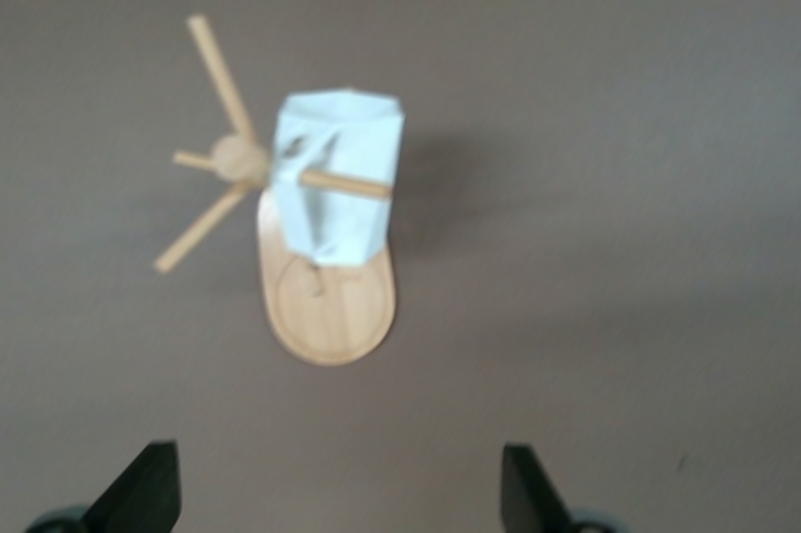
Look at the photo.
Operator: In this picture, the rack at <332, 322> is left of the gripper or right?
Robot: Left
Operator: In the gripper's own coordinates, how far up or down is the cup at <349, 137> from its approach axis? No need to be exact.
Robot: 5 inches up
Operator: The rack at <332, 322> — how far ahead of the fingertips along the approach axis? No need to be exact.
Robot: 17 inches
